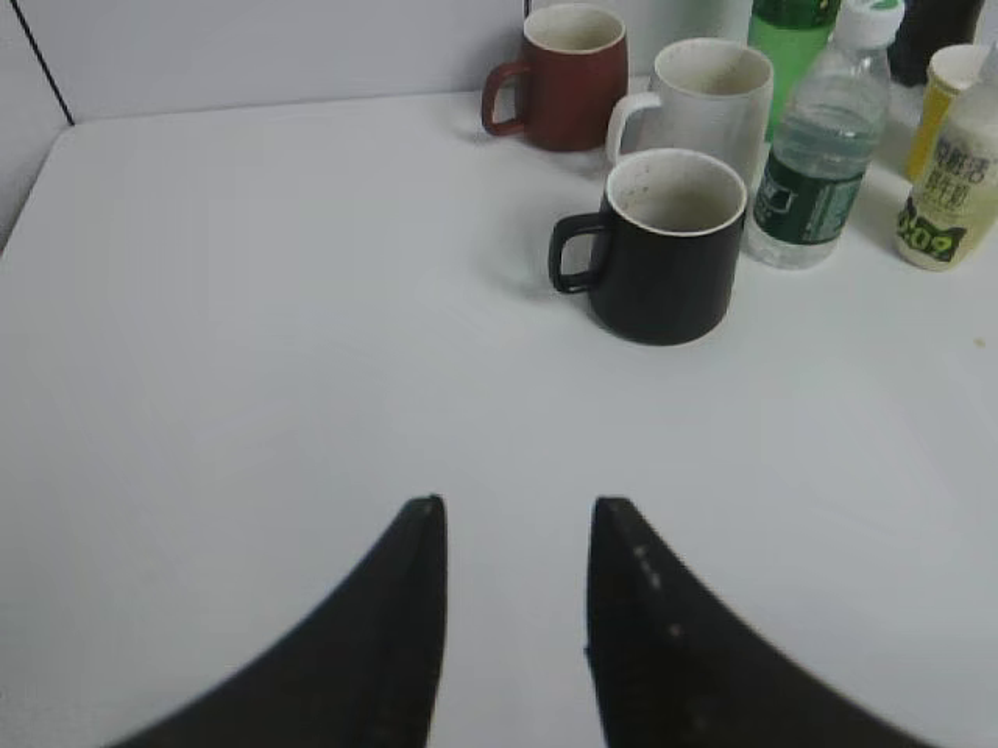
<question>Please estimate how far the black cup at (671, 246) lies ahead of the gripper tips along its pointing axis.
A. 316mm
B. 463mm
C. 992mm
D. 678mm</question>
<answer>A</answer>
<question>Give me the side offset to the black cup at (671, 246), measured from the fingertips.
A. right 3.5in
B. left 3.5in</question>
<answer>A</answer>
